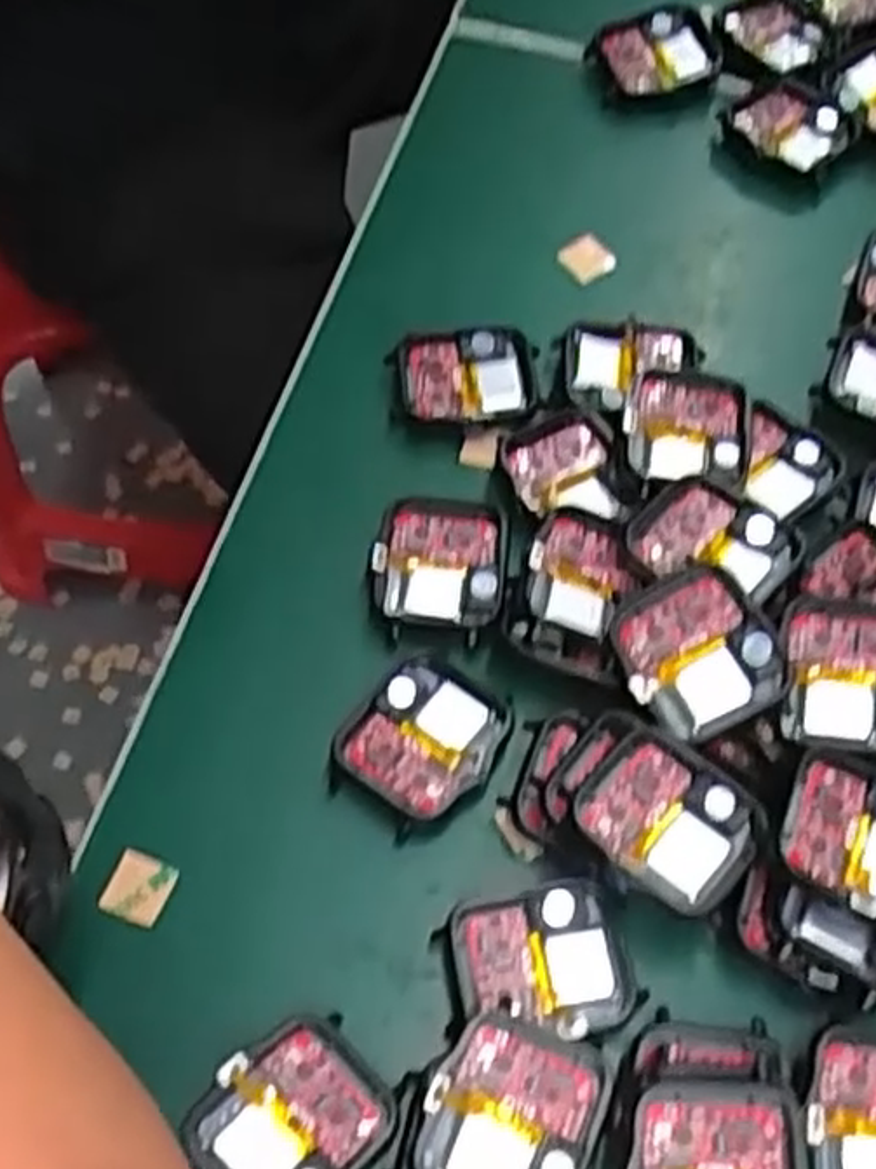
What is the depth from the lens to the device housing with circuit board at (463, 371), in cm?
37.1
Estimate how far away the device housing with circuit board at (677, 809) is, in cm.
28.9
